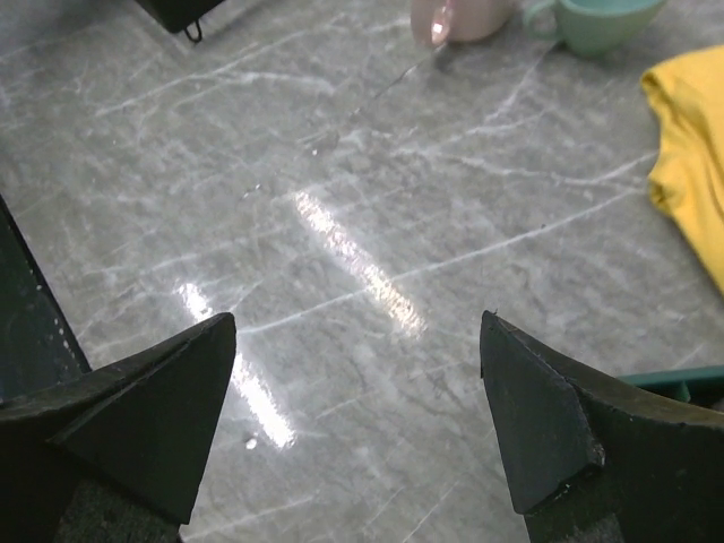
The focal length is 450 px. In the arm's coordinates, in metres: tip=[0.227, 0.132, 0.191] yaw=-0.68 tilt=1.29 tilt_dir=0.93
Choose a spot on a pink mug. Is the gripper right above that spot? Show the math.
Pink mug: pixel (438, 22)
Where the gripper would land: (398, 396)
Gap right in the image ≈ 0.046 m
Gap up in the image ≈ 0.305 m
Image right, in the arm's axes = (cos(yaw), sin(yaw)) = (cos(-0.68), sin(-0.68)) = (0.778, -0.629)
Image up, in the arm's axes = (-sin(yaw), cos(yaw)) = (0.629, 0.778)
Move = gap right · image right + gap up · image up = 0.046 · (0.778, -0.629) + 0.305 · (0.629, 0.778) = (0.228, 0.208) m
New position = tip + move = (0.227, 0.132) + (0.228, 0.208) = (0.455, 0.340) m
Length of the move = √(0.228² + 0.208²) = 0.309 m
Lined up (within 0.02 m)? 0.309 ≥ 0.02, so no
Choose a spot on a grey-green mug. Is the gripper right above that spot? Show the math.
Grey-green mug: pixel (592, 27)
Where the gripper would land: (398, 396)
Gap right in the image ≈ 0.166 m
Gap up in the image ≈ 0.274 m
Image right, in the arm's axes = (cos(yaw), sin(yaw)) = (cos(-0.68), sin(-0.68)) = (0.778, -0.629)
Image up, in the arm's axes = (-sin(yaw), cos(yaw)) = (0.629, 0.778)
Move = gap right · image right + gap up · image up = 0.166 · (0.778, -0.629) + 0.274 · (0.629, 0.778) = (0.301, 0.109) m
New position = tip + move = (0.227, 0.132) + (0.301, 0.109) = (0.528, 0.241) m
Length of the move = √(0.301² + 0.109²) = 0.320 m
Lined up (within 0.02 m)? 0.320 ≥ 0.02, so no
